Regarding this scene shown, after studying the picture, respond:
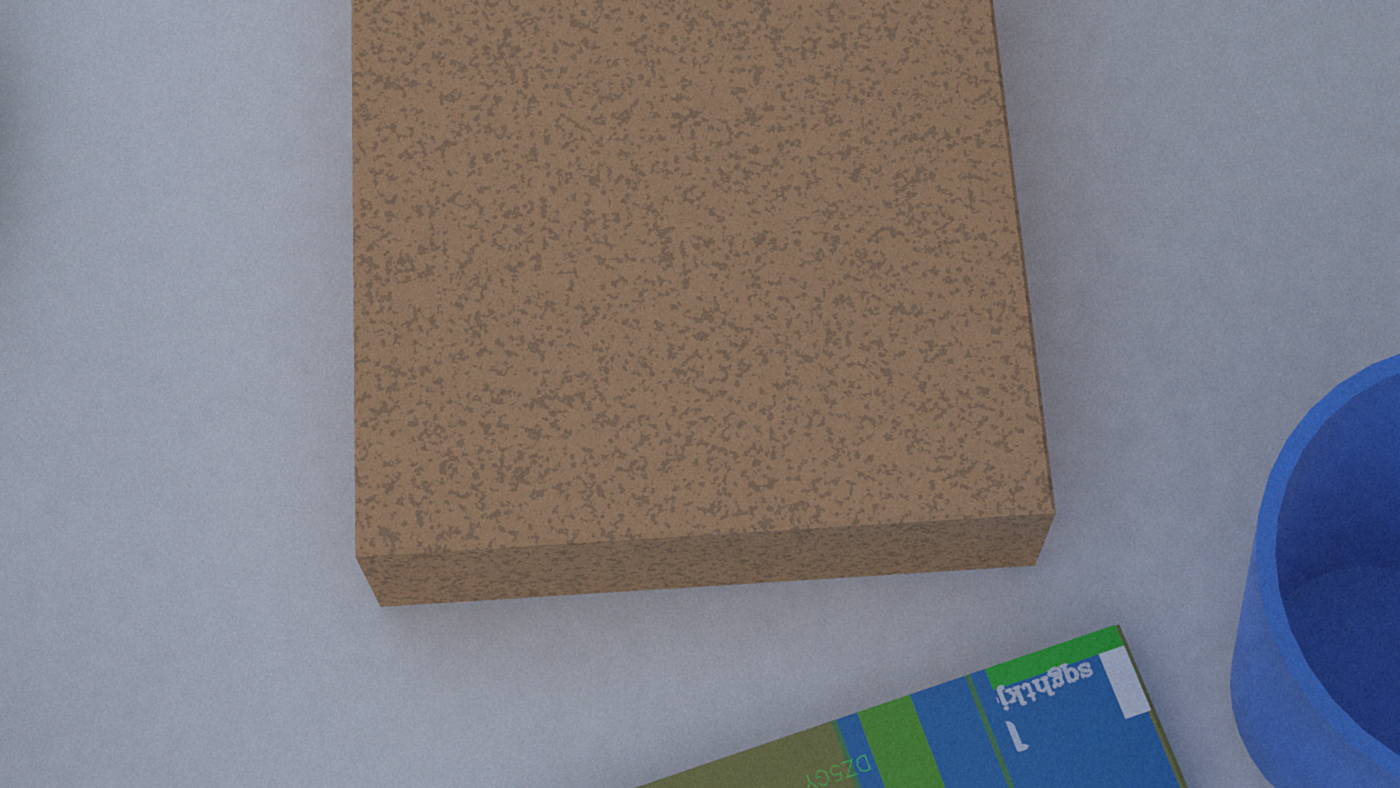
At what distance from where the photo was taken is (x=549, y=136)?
1.449 feet

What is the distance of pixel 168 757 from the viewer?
17.03 inches

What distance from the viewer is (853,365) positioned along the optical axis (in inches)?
16.68

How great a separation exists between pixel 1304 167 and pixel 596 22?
0.480ft

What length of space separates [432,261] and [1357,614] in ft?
0.60

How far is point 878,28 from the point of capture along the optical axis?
0.45m

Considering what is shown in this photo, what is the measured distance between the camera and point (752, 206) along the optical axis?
0.44m

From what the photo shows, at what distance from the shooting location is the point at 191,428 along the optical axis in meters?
0.46

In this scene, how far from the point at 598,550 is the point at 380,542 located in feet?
0.13

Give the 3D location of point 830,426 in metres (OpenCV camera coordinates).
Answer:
(0.023, 0.006, 0.419)

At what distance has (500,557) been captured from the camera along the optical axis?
0.42 m

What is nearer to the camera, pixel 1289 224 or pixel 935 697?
pixel 935 697

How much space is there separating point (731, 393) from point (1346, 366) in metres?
0.13

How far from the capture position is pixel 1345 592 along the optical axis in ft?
1.43

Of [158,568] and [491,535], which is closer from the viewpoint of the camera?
[491,535]

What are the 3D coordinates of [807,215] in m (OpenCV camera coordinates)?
(0.020, -0.033, 0.435)

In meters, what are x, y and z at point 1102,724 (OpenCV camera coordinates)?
(0.073, 0.060, 0.422)

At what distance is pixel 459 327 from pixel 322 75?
8.6 cm

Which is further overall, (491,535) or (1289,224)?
(1289,224)

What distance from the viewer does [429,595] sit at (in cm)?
43.7

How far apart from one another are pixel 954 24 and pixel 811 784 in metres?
0.15
